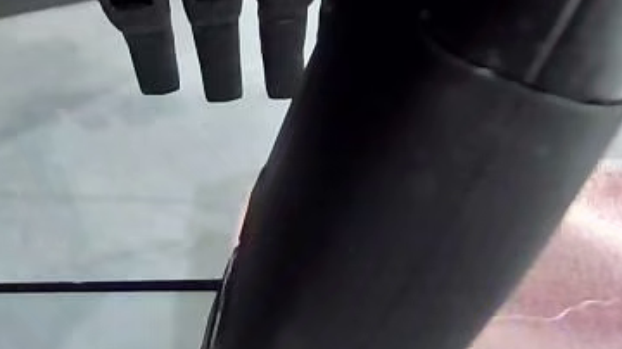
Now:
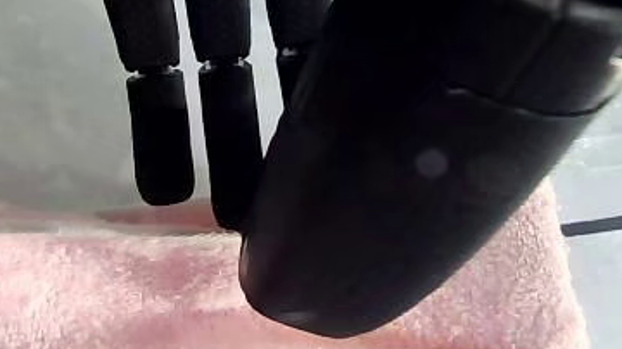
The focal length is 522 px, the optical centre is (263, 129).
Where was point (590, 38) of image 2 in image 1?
on the gripper
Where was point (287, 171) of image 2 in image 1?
on the gripper
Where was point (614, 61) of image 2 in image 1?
on the gripper
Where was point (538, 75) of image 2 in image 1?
on the gripper
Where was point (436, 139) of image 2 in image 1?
on the gripper
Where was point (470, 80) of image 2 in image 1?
on the gripper
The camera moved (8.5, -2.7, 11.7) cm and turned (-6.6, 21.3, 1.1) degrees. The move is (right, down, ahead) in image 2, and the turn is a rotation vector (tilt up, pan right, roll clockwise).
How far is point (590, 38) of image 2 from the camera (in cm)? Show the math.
In image 1: it moves with the camera, so can't triangulate
Estimated depth ≈ 4.2 cm
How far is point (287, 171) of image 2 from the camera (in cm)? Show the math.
In image 1: it moves with the camera, so can't triangulate
Estimated depth ≈ 7.1 cm
